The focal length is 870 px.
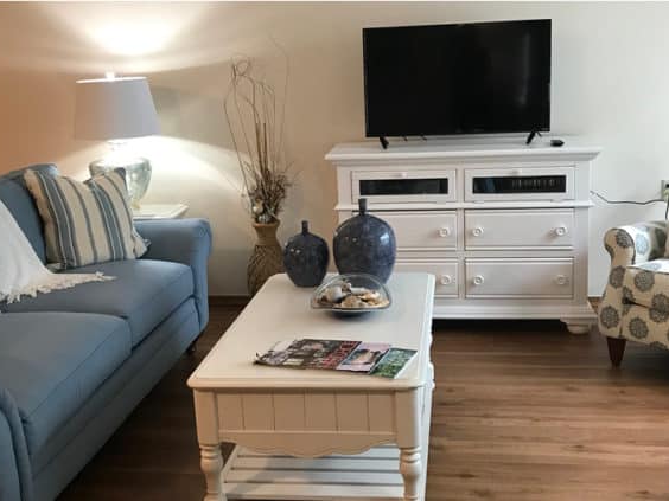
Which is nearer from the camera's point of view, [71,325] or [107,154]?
[71,325]

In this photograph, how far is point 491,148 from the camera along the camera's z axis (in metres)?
3.95

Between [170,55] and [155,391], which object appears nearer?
[155,391]

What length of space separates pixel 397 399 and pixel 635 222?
2506 millimetres

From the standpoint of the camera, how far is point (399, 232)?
401cm

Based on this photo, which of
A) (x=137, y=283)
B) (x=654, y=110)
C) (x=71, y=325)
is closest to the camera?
(x=71, y=325)

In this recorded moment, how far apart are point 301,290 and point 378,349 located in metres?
0.68

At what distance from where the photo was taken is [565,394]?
3316 millimetres

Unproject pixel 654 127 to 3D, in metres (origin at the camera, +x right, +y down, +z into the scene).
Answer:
(1.53, -0.59, 4.20)

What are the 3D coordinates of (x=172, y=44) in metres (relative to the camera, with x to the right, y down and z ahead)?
(-0.83, -1.06, 4.49)

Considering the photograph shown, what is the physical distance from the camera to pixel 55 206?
11.4 ft

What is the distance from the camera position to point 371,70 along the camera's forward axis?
4033mm

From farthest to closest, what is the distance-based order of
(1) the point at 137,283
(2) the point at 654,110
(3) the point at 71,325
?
(2) the point at 654,110 > (1) the point at 137,283 > (3) the point at 71,325

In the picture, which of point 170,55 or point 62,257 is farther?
point 170,55

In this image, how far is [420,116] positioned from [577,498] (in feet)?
6.67

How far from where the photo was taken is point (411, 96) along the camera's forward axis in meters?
4.05

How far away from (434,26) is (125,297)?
1.90m

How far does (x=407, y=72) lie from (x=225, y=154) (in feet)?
3.62

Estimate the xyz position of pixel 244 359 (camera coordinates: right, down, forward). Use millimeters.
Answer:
(-252, 307, 2457)

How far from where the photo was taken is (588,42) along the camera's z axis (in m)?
4.15

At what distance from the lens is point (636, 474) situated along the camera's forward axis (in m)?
2.69

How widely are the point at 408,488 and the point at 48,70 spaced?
3287mm

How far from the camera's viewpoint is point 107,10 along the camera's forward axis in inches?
178
